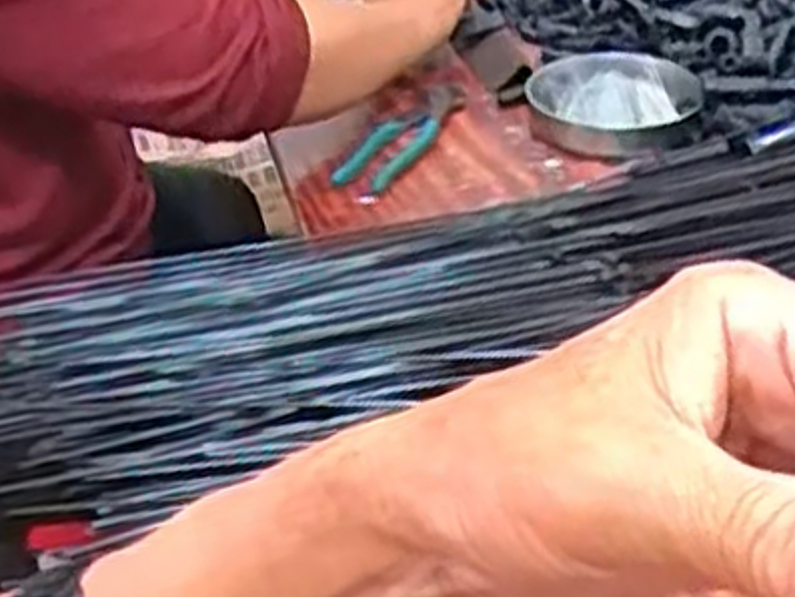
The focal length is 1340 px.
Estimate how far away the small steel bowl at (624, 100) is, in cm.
97.8
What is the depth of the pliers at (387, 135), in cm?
97.7
